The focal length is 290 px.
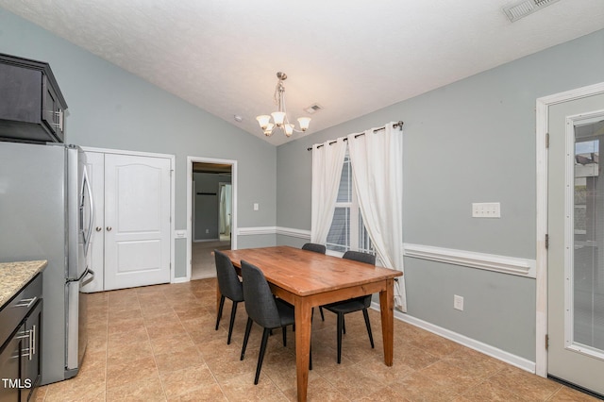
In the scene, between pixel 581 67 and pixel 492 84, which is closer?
pixel 581 67

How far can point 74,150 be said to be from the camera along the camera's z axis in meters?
2.17

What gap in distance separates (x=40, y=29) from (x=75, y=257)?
356 cm

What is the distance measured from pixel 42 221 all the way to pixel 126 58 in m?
2.90

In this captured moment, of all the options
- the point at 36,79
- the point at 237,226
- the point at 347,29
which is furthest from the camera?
the point at 237,226

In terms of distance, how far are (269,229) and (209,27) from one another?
3612mm

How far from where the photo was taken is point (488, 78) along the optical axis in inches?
100

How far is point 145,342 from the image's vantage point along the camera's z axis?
109 inches

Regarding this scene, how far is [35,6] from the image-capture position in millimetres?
3340

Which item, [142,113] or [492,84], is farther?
[142,113]

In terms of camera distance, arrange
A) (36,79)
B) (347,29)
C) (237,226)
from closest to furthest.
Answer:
(36,79)
(347,29)
(237,226)

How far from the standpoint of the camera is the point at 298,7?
2.39 metres

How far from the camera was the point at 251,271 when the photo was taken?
82.3 inches

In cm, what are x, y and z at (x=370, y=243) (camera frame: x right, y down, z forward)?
(87, 55, 373)

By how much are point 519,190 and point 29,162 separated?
3.65m

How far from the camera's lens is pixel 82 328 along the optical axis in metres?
2.37

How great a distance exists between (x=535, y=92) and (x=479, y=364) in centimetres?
220

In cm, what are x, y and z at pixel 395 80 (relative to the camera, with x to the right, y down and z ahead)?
(96, -124, 300)

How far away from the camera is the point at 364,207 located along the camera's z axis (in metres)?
3.60

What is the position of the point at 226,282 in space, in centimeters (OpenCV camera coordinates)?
(-70, 75, 269)

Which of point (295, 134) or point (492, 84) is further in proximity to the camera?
point (295, 134)

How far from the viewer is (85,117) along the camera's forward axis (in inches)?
162

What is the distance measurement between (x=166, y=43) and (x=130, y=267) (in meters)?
3.22
